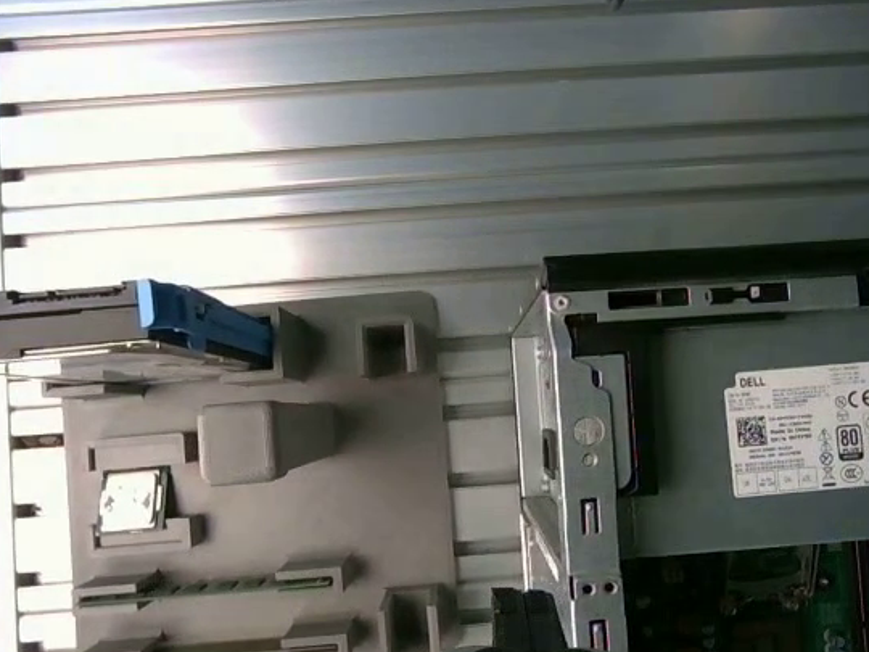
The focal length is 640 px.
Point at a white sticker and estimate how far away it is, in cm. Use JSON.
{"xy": [861, 424], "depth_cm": 21.7}
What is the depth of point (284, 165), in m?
0.379
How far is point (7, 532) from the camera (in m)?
0.367
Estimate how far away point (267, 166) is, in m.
0.378
